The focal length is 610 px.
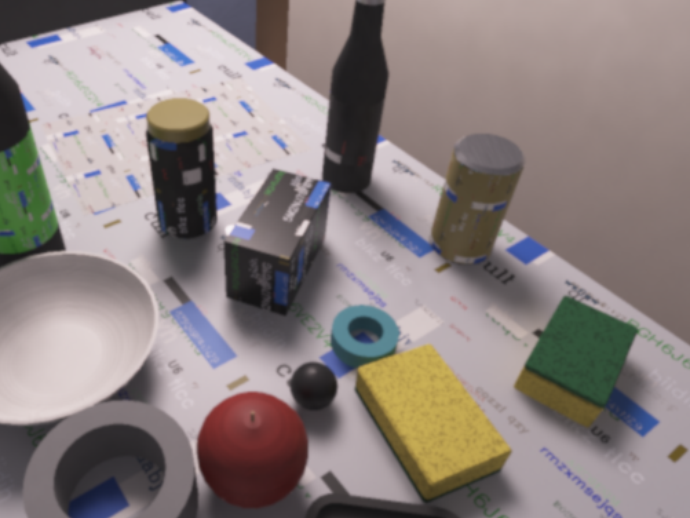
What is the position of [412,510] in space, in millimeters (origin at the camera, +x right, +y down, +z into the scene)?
(47, 182, 452)

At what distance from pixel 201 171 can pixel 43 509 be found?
33.4 cm

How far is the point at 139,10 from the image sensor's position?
1.055 metres

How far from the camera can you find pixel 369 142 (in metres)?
0.692

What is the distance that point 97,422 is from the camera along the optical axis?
428 mm

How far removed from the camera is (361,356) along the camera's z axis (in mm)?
538

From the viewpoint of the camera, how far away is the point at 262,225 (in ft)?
1.844

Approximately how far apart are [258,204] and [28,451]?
0.292m

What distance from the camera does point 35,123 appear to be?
77.7cm

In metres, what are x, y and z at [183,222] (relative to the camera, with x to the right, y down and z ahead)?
(-0.168, -0.038, 0.624)

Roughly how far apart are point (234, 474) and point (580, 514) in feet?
0.860

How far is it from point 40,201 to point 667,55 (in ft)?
2.400

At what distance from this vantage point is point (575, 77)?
89.0 cm

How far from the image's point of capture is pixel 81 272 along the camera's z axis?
0.556 meters
